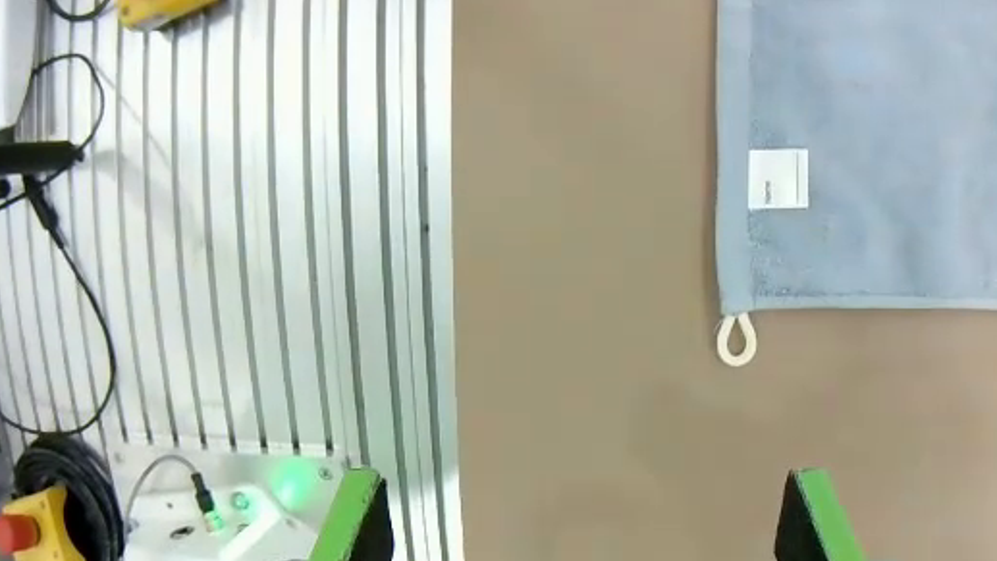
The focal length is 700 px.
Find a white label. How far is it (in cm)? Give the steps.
Location: (778, 168)
Edges: (779, 149), (779, 209)
Apparent size = 209 - 149 = 60 px
Physical size ≈ 3.2 cm
Depth = focal length * physical size / apparent size = 700 * 3.2 / 60 = 37.3 cm
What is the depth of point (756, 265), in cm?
36.6
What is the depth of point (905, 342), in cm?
37.4
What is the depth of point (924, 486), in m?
0.392
